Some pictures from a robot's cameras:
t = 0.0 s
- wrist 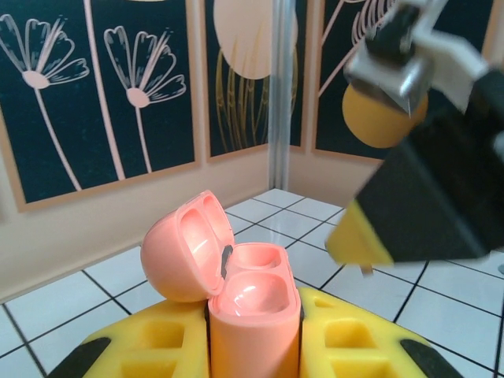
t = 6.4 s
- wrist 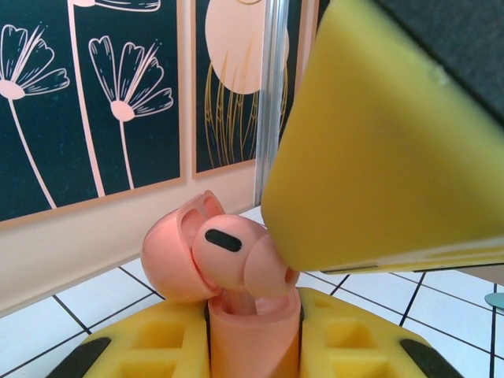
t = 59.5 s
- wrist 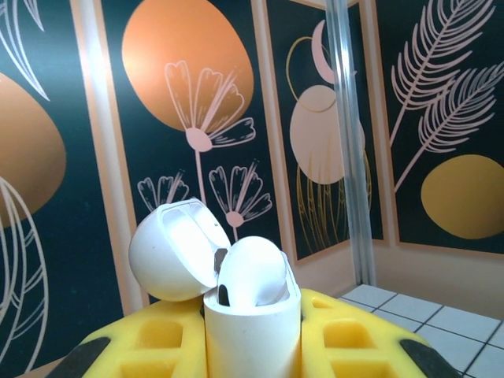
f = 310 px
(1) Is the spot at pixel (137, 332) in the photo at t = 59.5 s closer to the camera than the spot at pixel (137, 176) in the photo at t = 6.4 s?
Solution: Yep
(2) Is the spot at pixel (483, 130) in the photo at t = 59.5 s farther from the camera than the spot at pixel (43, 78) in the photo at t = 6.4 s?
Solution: Yep
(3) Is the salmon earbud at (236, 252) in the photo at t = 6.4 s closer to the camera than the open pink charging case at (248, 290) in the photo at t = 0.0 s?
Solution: Yep
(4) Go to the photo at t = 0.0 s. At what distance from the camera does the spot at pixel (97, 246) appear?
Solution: 53.2 cm
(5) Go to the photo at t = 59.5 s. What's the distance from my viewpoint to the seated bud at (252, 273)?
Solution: 6.8 cm
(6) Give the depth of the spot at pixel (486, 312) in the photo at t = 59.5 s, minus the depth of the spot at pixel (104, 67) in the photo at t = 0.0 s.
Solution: 17.2 cm
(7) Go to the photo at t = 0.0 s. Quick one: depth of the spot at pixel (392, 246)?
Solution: 13.9 cm
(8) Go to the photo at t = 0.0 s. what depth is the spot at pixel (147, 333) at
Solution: 6.7 cm
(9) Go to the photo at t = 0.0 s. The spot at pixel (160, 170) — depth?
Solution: 59.4 cm
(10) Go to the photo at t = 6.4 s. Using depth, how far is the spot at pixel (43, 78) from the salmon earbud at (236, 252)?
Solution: 46.4 cm
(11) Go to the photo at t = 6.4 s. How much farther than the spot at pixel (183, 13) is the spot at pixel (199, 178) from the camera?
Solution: 12.9 cm
